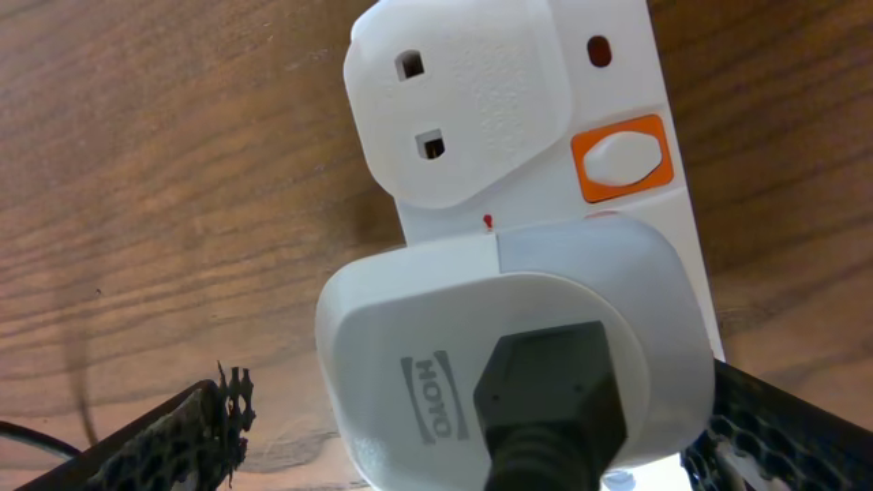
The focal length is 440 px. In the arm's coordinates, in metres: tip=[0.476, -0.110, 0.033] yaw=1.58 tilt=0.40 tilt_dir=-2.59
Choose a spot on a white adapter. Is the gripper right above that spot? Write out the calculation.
White adapter: at (505, 356)
Where the gripper would land: (431, 405)
Error right in the image ≈ 0.017 m
Error up in the image ≈ 0.022 m
Image right, in the arm's axes = (cos(yaw), sin(yaw)) = (cos(1.58), sin(1.58)) = (-0.009, 1.000)
Image up, in the arm's axes = (-sin(yaw), cos(yaw)) = (-1.000, -0.009)
Move = error right * image right + error up * image up = 0.017 * (-0.009, 1.000) + 0.022 * (-1.000, -0.009) = (-0.022, 0.017) m
New position = tip + move = (0.476, -0.110) + (-0.022, 0.017) = (0.454, -0.093) m
Distance to move = sqrt((-0.022)^2 + 0.017^2) = 0.028 m
Lined up (within 0.02 m)? 0.028 >= 0.02, so no
